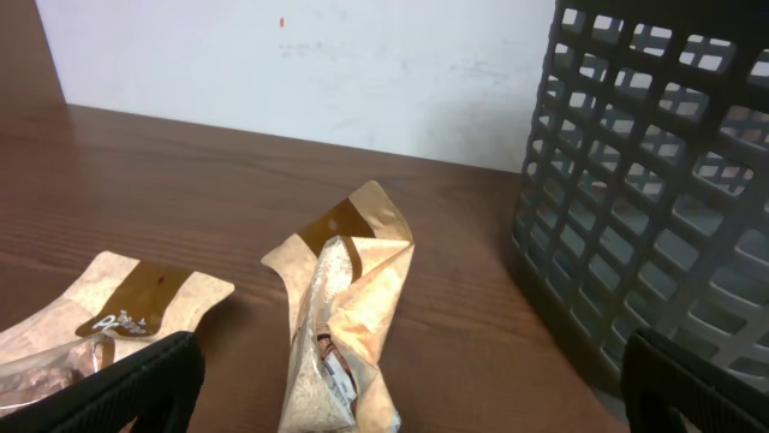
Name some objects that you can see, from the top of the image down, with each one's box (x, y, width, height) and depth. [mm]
- black plastic basket: [513, 0, 256, 392], 224 mm
- brown paper bag: [262, 182, 151, 251], 253 mm
- brown paper bag: [0, 251, 234, 113], 282 mm

